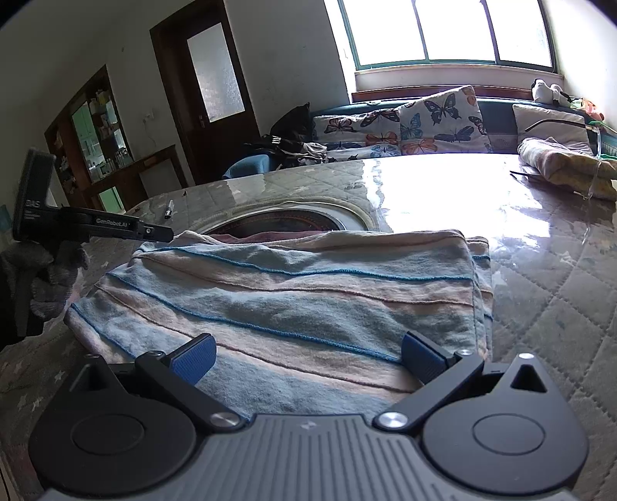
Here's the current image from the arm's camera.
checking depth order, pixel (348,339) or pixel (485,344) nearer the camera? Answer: Pixel (485,344).
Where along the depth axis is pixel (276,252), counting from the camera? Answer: 258 mm.
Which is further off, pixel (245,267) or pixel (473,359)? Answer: Pixel (245,267).
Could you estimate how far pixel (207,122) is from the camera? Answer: 2481 mm.
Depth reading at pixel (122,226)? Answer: 231 mm.
